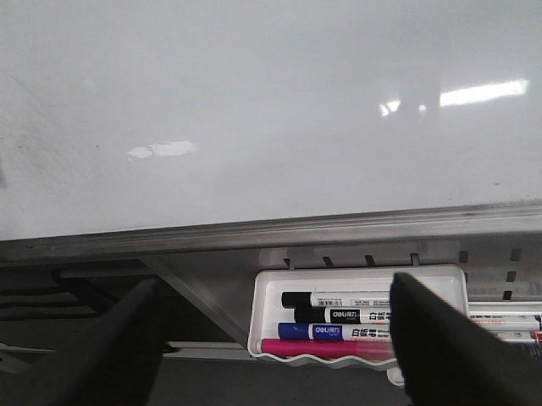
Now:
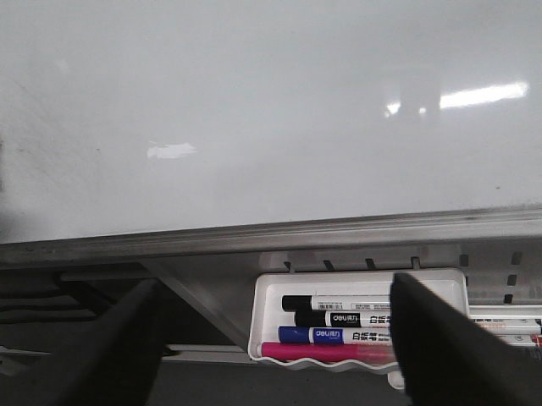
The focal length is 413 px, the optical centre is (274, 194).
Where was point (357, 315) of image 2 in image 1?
[357, 311]
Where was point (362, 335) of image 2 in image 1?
[361, 331]
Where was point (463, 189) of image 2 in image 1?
[463, 185]
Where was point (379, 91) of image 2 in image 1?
[379, 87]
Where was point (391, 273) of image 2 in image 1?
[391, 270]
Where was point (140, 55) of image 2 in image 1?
[138, 51]
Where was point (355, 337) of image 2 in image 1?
[354, 334]
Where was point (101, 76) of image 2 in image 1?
[100, 72]
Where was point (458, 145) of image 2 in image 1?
[458, 141]
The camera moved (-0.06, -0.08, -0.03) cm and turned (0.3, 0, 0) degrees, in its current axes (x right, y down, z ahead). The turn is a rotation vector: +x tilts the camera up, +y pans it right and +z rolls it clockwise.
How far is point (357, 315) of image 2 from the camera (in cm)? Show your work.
In image 1: (357, 311)
Lens distortion: small
Without the rotation = (357, 311) rotated by (-0.3, 0, 0) degrees = (357, 313)
Parallax in y = 313 - 315 = -2 px, too small to triangulate
Depth by eye ~ 38.2 cm
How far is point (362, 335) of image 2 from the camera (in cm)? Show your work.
In image 1: (361, 331)
Lens distortion: small
Without the rotation = (361, 331) rotated by (-0.3, 0, 0) degrees = (361, 333)
Parallax in y = 333 - 335 = -2 px, too small to triangulate
Depth by eye ~ 37.3 cm
